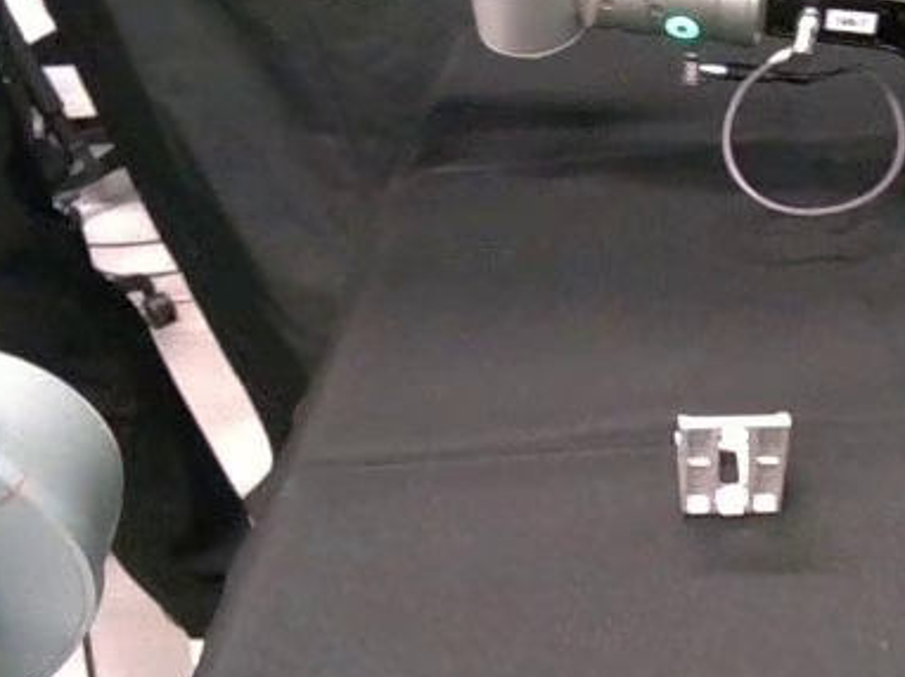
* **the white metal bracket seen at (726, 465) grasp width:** 3cm
